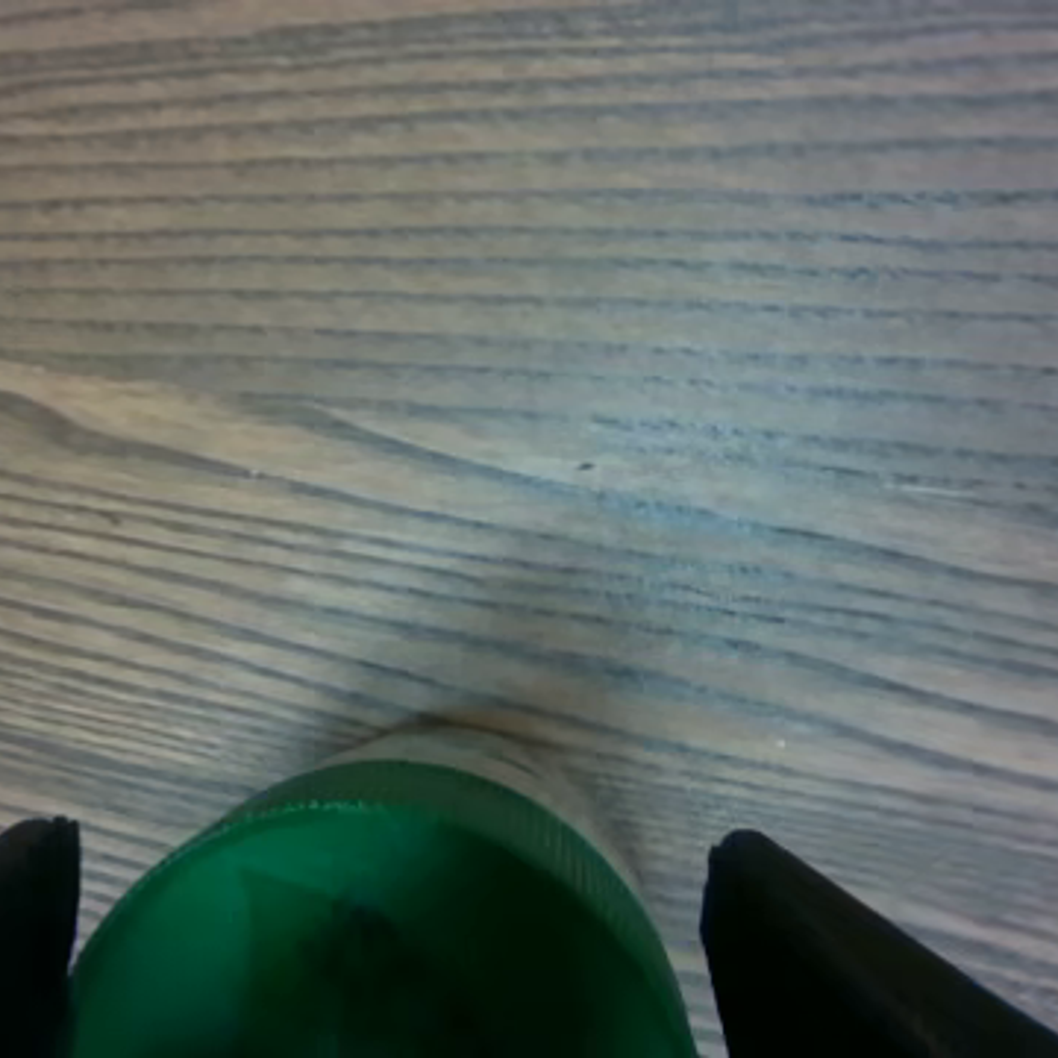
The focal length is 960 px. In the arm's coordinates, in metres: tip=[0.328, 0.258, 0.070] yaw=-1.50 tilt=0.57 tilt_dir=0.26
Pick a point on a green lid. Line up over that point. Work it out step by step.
Green lid: at (383, 927)
Going straight down, the gripper lands at: (399, 874)
Offset right in the picture: about 0.000 m
Offset up in the picture: about -0.001 m
Picture right, in the arm's axes = (cos(yaw), sin(yaw)) = (cos(-1.50), sin(-1.50)) = (0.071, -0.997)
Picture up, in the arm's axes = (-sin(yaw), cos(yaw)) = (0.997, 0.071)
Move = offset right * picture right + offset up * picture up = 0.000 * (0.071, -0.997) + (-0.001) * (0.997, 0.071) = (-0.001, 0.000) m
New position = tip + move = (0.328, 0.258) + (-0.001, 0.000) = (0.327, 0.258) m
Length of the move = sqrt((-0.001)^2 + 0.000^2) = 0.001 m
Lined up before moving (within 0.02 m)? 0.001 < 0.02, so yes
